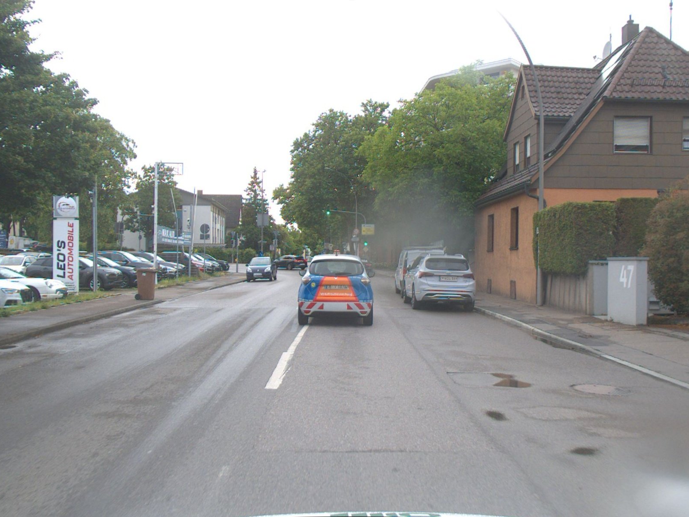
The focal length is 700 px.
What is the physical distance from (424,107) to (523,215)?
8561 millimetres

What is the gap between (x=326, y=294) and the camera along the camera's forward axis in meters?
14.9

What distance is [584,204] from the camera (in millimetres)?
18290

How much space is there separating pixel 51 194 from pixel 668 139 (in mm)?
18671

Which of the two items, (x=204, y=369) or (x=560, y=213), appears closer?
(x=204, y=369)

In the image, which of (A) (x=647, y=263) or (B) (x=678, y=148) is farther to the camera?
(B) (x=678, y=148)

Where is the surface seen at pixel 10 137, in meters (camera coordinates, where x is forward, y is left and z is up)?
(11.98, 5.74, 1.98)

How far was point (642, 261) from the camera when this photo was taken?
1565 cm

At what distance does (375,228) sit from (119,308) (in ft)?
159

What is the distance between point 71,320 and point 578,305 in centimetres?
1330

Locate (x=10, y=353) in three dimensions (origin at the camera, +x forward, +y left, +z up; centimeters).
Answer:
(1161, 555, -150)

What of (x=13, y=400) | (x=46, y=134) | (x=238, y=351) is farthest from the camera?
(x=46, y=134)

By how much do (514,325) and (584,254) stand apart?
3062 mm

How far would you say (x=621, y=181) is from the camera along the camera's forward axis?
22.6 m

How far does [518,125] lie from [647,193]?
675 cm

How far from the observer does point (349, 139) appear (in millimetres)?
71512

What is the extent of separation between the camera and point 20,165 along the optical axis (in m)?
12.3

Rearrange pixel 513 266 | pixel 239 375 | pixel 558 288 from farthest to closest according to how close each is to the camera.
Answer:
pixel 513 266 → pixel 558 288 → pixel 239 375

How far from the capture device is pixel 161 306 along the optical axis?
2184cm

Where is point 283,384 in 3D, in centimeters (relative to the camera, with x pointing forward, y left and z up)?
(830, 72, -144)

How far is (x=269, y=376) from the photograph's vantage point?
29.1 feet

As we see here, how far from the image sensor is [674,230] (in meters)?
15.7

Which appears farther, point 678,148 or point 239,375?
point 678,148
